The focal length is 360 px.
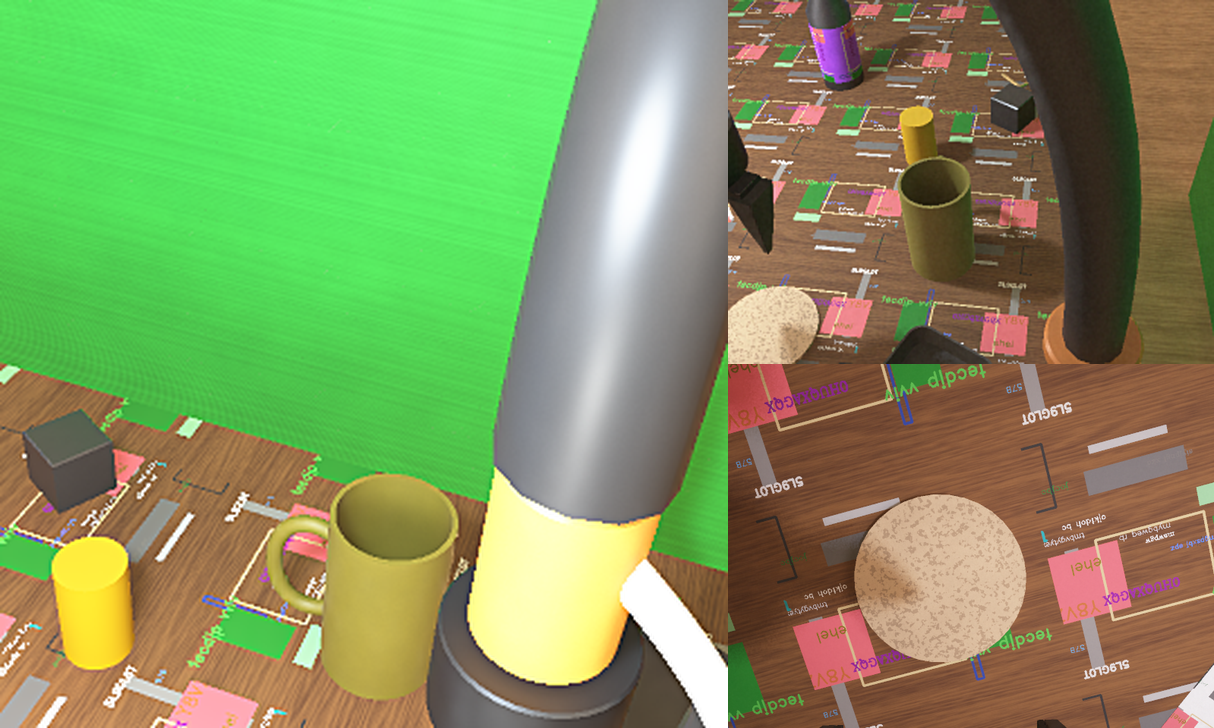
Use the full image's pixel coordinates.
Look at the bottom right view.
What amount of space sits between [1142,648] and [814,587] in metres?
0.204

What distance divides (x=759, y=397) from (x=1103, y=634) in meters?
0.243

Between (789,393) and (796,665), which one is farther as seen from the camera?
(796,665)

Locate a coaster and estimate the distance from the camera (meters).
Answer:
[939,578], 0.209 meters

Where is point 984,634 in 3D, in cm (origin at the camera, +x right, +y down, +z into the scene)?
(0.8, 5.4, 21.4)

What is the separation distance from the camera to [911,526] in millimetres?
205

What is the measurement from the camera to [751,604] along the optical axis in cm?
21.3

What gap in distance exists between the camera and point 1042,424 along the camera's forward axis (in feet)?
0.665

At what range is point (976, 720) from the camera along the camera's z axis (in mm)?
225

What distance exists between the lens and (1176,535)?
0.212 meters

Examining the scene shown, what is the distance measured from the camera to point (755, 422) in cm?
20.0

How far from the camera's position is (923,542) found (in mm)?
206

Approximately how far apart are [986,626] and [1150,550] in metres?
0.108

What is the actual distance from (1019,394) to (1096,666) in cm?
17.0

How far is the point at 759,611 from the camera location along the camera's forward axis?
8.42 inches

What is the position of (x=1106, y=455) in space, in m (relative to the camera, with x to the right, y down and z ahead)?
(0.078, -0.052, 0.205)
